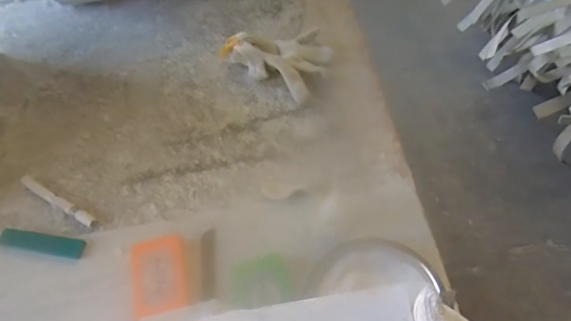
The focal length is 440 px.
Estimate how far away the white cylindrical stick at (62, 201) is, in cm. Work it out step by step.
Edges: (21, 178), (96, 225)
Physical span ≈ 11.8 cm
Span in pixels = √((96 - 21)² + (225 - 178)²) = 89 px
Distance from the camera = focal length · physical span / span in pixels = 440 · 11.8 / 89 = 58.3 cm
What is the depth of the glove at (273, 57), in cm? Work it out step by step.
Edges: (221, 48), (308, 97)
Physical span ≈ 15.8 cm
Span in pixels = √((308 - 221)² + (97 - 48)²) = 100 px
Distance from the camera = focal length · physical span / span in pixels = 440 · 15.8 / 100 = 69.5 cm
